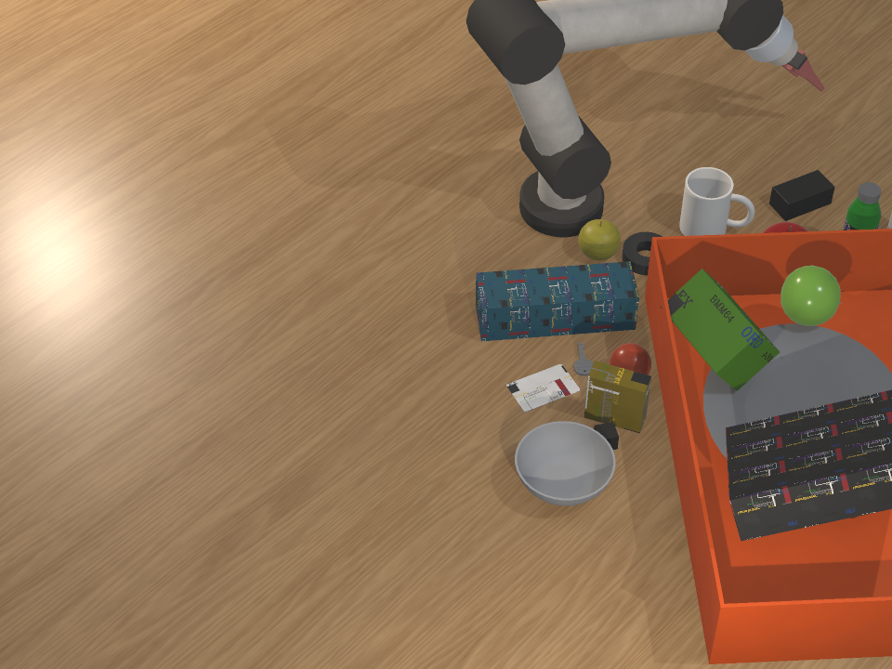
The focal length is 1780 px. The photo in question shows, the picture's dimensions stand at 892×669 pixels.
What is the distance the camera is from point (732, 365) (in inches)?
90.30

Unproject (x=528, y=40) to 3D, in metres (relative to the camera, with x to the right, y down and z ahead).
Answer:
(0.106, -0.378, 2.292)

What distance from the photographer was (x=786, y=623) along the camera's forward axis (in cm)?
205.3

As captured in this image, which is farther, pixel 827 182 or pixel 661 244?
pixel 827 182

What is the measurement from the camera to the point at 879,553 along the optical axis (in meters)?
2.22

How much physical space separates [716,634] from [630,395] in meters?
0.37

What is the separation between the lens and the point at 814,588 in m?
2.18

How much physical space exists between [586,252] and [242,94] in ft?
2.12

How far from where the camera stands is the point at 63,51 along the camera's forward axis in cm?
288.4

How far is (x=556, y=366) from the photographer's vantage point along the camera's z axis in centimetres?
242.6

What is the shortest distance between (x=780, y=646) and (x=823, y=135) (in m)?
0.96

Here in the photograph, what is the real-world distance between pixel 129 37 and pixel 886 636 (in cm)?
156.4

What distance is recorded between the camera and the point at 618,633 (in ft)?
7.02

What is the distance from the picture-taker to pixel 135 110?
2.79 metres

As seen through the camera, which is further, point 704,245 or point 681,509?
point 704,245

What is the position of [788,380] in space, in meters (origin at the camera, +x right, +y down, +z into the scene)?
(0.454, 0.061, 2.363)

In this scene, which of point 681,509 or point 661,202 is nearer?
point 681,509
